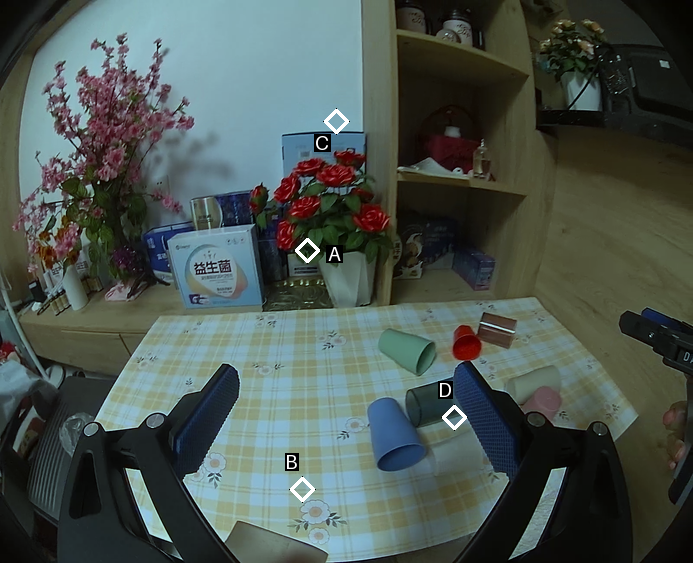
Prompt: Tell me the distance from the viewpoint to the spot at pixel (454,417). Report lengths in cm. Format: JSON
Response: {"answer_cm": 40.4}

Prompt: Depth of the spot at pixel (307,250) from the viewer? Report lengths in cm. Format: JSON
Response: {"answer_cm": 63.8}

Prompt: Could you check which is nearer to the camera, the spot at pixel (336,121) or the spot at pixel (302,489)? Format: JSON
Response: {"answer": "spot at pixel (302,489)"}

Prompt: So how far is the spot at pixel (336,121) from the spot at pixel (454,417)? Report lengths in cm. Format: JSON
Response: {"answer_cm": 95.0}

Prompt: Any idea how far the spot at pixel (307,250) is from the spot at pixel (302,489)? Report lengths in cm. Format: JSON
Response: {"answer_cm": 50.9}

